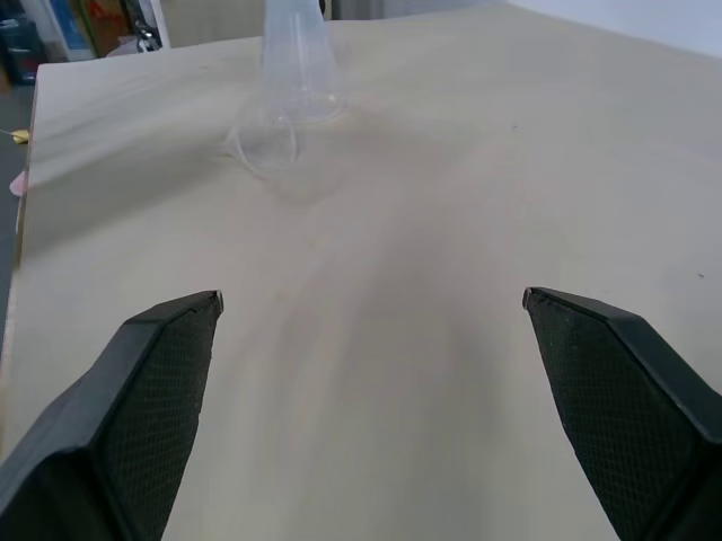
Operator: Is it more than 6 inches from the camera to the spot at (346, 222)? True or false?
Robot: true
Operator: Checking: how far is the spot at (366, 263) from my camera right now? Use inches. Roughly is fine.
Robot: 10 inches
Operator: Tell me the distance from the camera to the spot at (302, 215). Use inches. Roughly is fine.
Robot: 12 inches
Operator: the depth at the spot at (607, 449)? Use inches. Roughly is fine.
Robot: 3 inches
